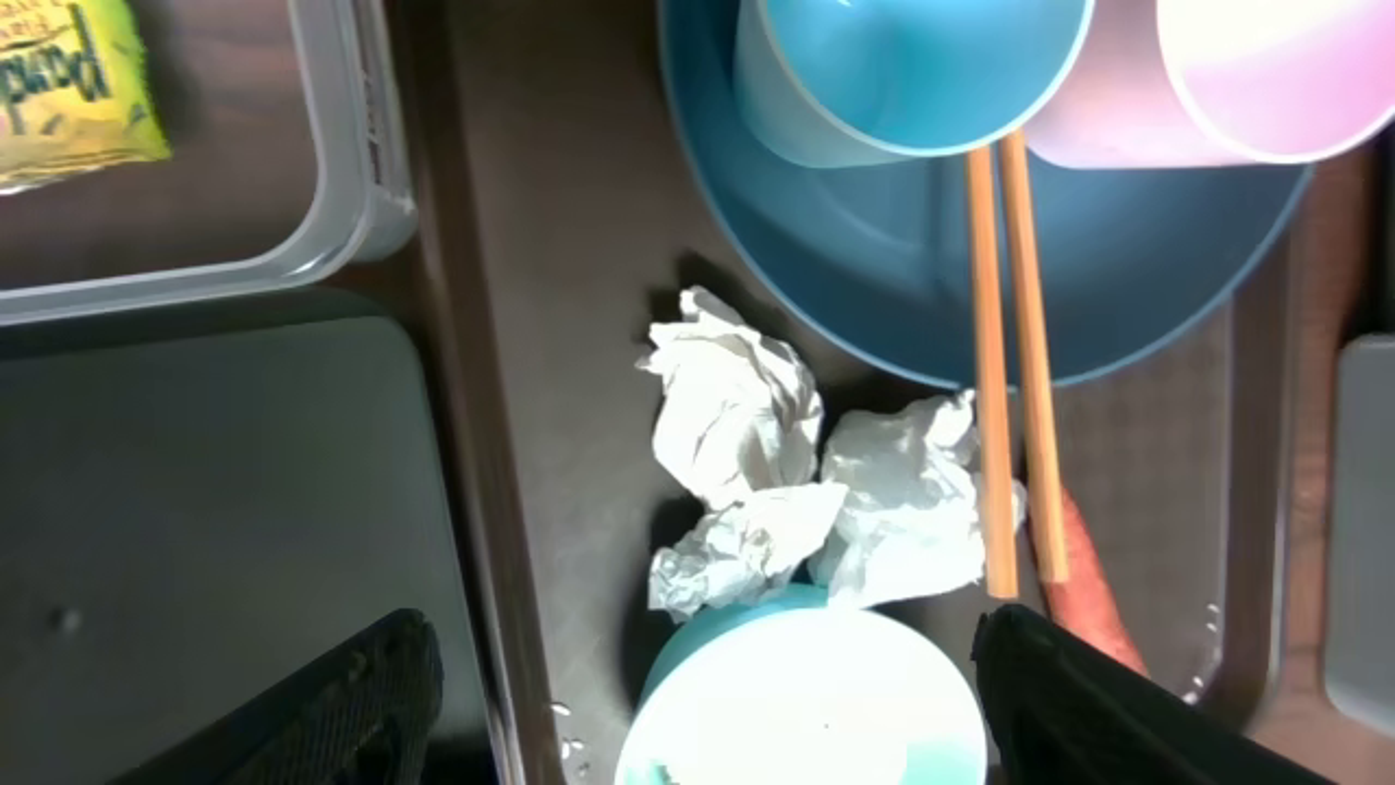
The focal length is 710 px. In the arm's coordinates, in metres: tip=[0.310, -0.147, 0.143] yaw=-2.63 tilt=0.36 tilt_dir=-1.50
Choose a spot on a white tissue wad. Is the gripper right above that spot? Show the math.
White tissue wad: pixel (744, 406)
Going straight down, the gripper lands at: (630, 434)
Offset right in the image ≈ 0.034 m
Offset up in the image ≈ 0.013 m
Image right, in the arm's axes = (cos(yaw), sin(yaw)) = (cos(-2.63), sin(-2.63)) = (-0.872, -0.490)
Image up, in the arm's axes = (-sin(yaw), cos(yaw)) = (0.490, -0.872)
Move = offset right × image right + offset up × image up = 0.034 × (-0.872, -0.490) + 0.013 × (0.490, -0.872) = (-0.023, -0.028) m
New position = tip + move = (0.310, -0.147) + (-0.023, -0.028) = (0.287, -0.175) m
Distance to move = √((-0.023)² + (-0.028)²) = 0.036 m
Lined up (within 0.02 m)? 0.036 ≥ 0.02, so no
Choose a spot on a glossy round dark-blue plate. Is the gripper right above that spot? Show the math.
Glossy round dark-blue plate: pixel (1156, 236)
Going straight down, the gripper lands at: (630, 434)
Offset right in the image ≈ 0.169 m
Offset up in the image ≈ 0.069 m
Image right, in the arm's axes = (cos(yaw), sin(yaw)) = (cos(-2.63), sin(-2.63)) = (-0.872, -0.490)
Image up, in the arm's axes = (-sin(yaw), cos(yaw)) = (0.490, -0.872)
Move = offset right × image right + offset up × image up = 0.169 × (-0.872, -0.490) + 0.069 × (0.490, -0.872) = (-0.114, -0.143) m
New position = tip + move = (0.310, -0.147) + (-0.114, -0.143) = (0.196, -0.290) m
Distance to move = √((-0.114)² + (-0.143)²) = 0.183 m
Lined up (within 0.02 m)? 0.183 ≥ 0.02, so no
